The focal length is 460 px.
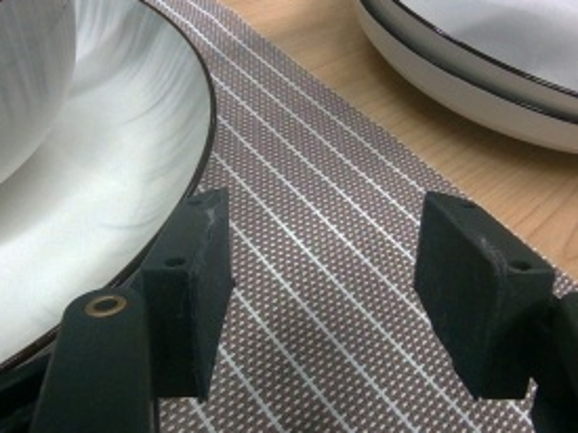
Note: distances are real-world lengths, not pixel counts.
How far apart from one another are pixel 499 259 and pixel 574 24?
23.8 cm

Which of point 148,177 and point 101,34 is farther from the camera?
point 101,34

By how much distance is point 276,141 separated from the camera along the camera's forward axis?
0.555 feet

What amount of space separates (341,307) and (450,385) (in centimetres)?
3.4

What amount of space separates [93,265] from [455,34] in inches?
7.61

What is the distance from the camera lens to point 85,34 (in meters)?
0.170

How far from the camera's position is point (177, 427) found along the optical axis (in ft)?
0.343

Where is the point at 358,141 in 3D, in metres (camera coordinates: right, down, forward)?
(0.026, -0.028, 0.174)

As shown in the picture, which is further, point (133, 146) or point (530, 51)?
point (530, 51)

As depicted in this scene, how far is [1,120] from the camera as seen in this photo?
0.088 meters

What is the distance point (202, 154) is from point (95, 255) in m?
0.039

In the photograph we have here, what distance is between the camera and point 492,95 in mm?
150

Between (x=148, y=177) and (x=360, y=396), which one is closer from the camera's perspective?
(x=360, y=396)

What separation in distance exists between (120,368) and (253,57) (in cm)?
17.4

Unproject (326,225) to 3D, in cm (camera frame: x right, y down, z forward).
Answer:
(1.2, 0.3, 14.7)

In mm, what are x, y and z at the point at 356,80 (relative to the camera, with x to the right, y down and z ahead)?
(30, -60, 201)

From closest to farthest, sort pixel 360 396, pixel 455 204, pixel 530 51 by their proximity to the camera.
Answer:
pixel 455 204 < pixel 360 396 < pixel 530 51

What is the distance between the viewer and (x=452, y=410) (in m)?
0.114

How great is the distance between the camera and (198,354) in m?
0.070

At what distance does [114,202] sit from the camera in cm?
13.1

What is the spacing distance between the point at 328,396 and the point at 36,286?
0.252 ft

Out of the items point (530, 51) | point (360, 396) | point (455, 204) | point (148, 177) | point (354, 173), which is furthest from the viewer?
point (530, 51)

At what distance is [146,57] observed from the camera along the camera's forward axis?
158mm
